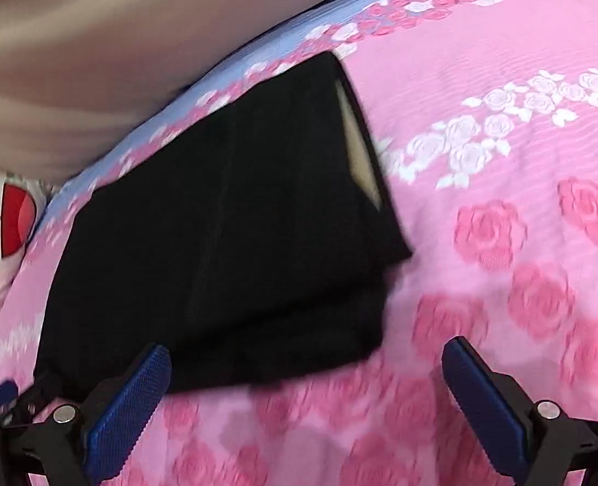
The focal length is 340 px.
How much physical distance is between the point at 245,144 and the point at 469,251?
0.434 ft

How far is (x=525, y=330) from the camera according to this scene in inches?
4.14

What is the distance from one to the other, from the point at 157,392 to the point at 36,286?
20.57 inches

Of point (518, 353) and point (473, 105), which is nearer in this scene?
point (518, 353)

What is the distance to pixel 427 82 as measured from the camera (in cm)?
22.2

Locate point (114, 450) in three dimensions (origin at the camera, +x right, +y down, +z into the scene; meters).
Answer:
(-0.048, 0.053, 0.065)

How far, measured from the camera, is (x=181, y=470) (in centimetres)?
14.0

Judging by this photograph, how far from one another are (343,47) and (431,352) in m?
0.33

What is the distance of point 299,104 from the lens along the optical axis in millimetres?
178

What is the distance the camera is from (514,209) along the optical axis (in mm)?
136

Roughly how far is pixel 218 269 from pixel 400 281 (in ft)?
0.27

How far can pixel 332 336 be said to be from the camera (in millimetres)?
126

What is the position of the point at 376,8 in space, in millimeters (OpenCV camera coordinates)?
(97, -299, 345)

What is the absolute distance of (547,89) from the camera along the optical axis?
162mm

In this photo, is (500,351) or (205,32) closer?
(500,351)

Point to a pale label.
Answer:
(360, 145)

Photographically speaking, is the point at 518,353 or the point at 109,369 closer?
the point at 518,353

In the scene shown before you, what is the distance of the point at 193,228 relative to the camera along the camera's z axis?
174mm
